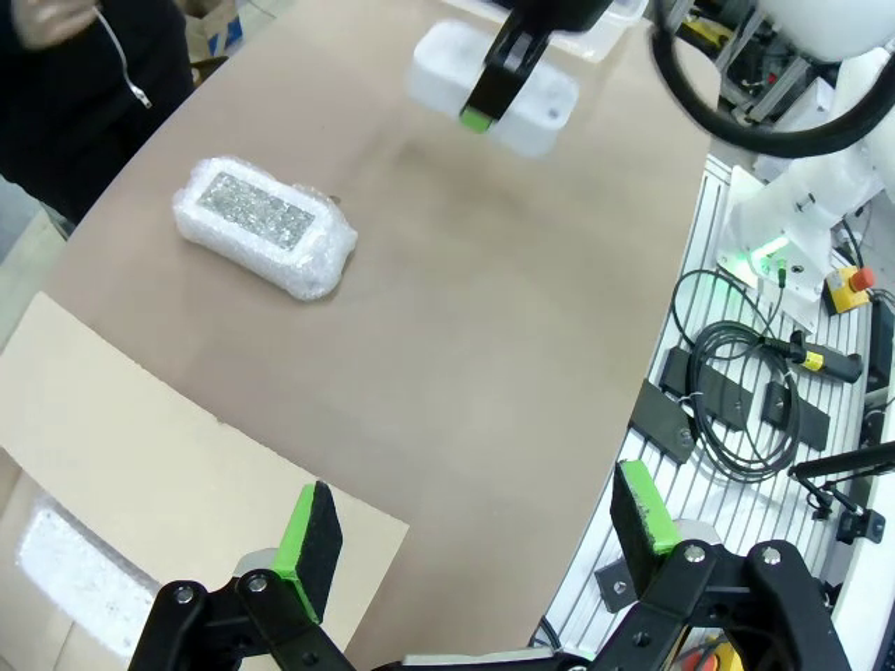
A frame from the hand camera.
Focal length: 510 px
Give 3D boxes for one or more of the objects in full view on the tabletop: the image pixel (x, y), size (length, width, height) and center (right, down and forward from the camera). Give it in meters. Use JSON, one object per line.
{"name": "bubble-wrapped package", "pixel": [294, 238], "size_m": [0.173, 0.085, 0.052], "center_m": [-0.168, -0.097, 0.438]}

